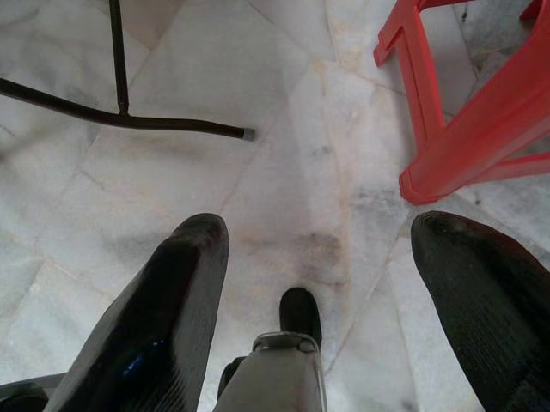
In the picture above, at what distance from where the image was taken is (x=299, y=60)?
0.733m

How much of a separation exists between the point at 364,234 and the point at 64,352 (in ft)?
2.038

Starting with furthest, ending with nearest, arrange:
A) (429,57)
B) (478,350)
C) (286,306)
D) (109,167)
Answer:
(109,167) → (286,306) → (429,57) → (478,350)

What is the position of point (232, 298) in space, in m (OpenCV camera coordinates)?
(-0.081, 0.178, 0.653)

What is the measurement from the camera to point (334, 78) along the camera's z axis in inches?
28.19

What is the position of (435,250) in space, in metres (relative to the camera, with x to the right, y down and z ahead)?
(0.040, 0.012, 0.088)

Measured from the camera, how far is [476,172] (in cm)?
46.6

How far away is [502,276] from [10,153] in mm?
954

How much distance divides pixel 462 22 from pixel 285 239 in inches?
22.34

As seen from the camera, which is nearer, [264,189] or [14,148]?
[264,189]

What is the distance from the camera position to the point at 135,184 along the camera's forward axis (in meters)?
0.718

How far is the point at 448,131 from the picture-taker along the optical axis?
1.534 feet

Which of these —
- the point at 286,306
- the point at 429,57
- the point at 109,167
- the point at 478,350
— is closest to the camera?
the point at 478,350

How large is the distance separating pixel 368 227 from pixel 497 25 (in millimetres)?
485

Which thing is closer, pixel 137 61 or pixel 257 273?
pixel 257 273

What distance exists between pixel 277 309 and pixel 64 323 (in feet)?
1.389

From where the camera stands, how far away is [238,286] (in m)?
0.656

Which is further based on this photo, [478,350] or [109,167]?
[109,167]

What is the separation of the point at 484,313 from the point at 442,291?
1.7 cm

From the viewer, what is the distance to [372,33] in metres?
0.728

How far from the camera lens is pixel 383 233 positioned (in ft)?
2.113

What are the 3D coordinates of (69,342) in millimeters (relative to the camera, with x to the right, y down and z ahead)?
(-402, 269, 675)

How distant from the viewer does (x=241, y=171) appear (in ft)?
2.288
